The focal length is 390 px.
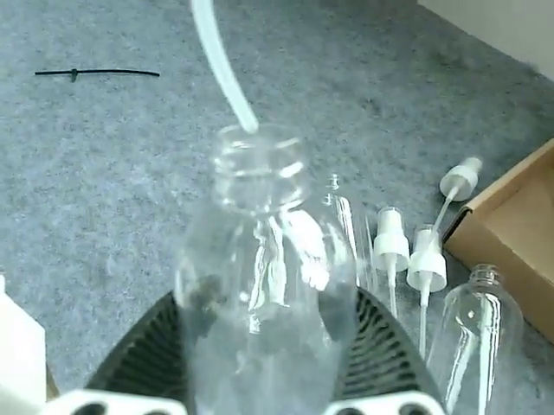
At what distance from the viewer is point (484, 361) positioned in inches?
8.77

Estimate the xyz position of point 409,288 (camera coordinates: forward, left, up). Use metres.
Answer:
(0.248, -0.077, -0.051)

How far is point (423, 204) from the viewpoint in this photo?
0.29 metres

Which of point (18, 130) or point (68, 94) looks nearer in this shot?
point (18, 130)

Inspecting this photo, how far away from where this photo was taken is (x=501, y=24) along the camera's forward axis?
16.90 inches

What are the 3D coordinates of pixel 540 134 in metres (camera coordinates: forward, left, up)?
(0.353, -0.228, 0.066)

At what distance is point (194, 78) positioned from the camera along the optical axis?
0.37 m

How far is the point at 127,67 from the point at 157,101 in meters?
0.06

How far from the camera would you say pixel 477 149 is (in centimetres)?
33.5

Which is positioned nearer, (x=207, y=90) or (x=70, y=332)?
(x=70, y=332)

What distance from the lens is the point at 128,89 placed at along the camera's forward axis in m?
0.35

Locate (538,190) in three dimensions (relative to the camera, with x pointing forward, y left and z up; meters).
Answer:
(0.306, -0.196, 0.013)

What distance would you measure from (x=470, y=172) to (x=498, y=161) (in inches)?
2.28

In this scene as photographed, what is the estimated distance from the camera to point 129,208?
269 mm

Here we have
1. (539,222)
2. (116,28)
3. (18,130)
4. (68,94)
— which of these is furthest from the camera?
(116,28)

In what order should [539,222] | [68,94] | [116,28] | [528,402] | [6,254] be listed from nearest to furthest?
[528,402] → [6,254] → [539,222] → [68,94] → [116,28]

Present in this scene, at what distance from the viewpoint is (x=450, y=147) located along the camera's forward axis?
1.093 feet

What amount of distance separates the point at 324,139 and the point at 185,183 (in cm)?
12.0

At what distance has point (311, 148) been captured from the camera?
31.9cm

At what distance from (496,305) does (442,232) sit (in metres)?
0.07

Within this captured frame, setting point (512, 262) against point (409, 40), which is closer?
point (512, 262)

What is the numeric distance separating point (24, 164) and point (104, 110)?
78 millimetres

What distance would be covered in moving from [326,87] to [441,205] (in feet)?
0.52
